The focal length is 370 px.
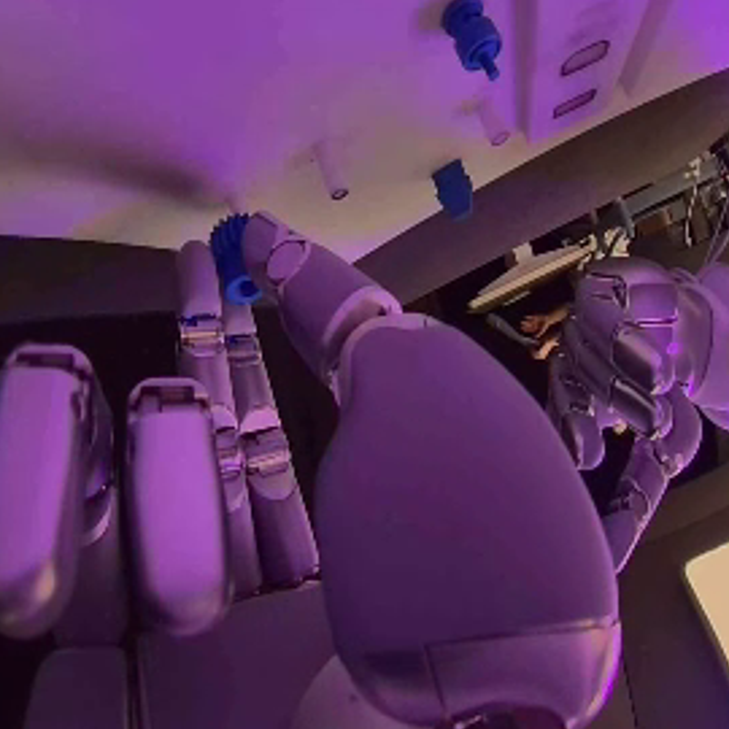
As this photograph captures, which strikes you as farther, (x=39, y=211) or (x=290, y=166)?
(x=290, y=166)

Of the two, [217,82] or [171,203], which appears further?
[171,203]

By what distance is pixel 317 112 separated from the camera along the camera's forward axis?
0.113m

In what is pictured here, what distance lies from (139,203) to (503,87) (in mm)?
153

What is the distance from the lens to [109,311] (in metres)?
0.177

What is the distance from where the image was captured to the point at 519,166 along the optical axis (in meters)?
0.234

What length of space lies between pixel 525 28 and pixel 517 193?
213mm

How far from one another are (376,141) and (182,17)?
0.322 ft

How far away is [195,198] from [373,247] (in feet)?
0.569

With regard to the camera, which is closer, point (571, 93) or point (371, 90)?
point (371, 90)

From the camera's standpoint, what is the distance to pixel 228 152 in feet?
0.363

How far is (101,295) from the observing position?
0.161 meters

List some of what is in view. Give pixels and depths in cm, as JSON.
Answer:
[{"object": "short blue peg", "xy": [473, 31], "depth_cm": 8.8}]

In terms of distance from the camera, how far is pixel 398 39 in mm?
96

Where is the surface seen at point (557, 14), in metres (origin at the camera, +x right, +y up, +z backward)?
(0.067, 0.092, -0.092)

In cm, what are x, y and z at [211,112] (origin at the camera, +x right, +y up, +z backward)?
(-4.3, 6.0, -9.1)

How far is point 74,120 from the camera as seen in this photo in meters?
0.065

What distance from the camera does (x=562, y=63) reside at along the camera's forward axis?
4.67 inches
